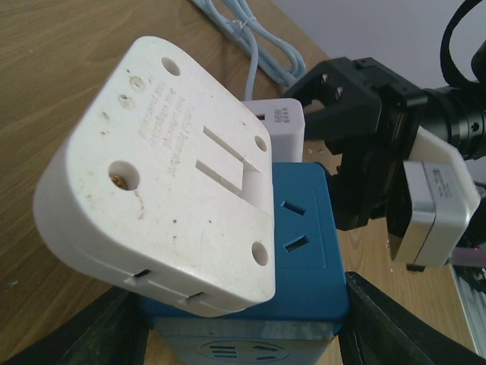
<question>would the white adapter at <154, 197> be more than 3cm across
a) No
b) Yes</question>
<answer>b)</answer>
<question>Need depth of the blue cube socket from the camera.
a) 22.6cm
b) 7.8cm
c) 13.3cm</question>
<answer>b)</answer>
<question>Next, the distance between the white adapter at <154, 197> and the blue cube socket at <291, 328>.
a) 13.9cm
b) 5.1cm
c) 22.8cm
d) 8.4cm</question>
<answer>b)</answer>
